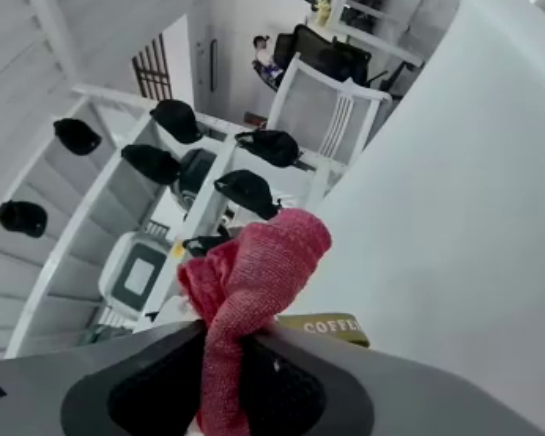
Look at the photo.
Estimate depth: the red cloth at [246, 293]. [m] Somewhere near 0.09m.
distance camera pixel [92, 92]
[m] I'd say 0.94m.
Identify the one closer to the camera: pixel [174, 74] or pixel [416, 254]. Looks like pixel [416, 254].
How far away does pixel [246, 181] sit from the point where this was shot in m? 0.82m from the camera.
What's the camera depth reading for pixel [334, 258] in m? That's 0.43m.
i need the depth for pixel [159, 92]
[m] 4.18m from the camera.
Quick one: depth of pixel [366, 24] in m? It's roughly 3.00m from the lens.
